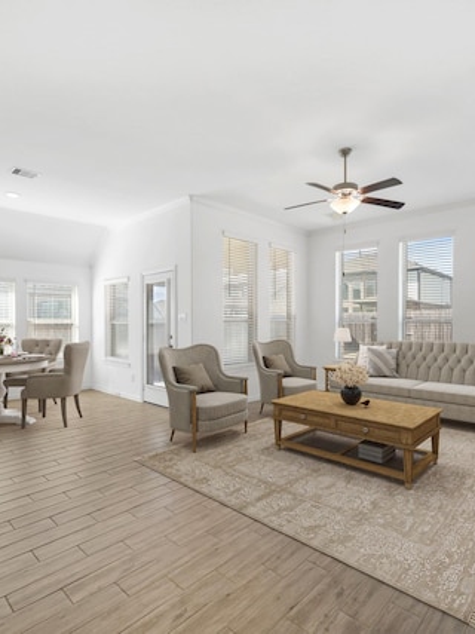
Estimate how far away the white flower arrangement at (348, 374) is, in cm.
376.9
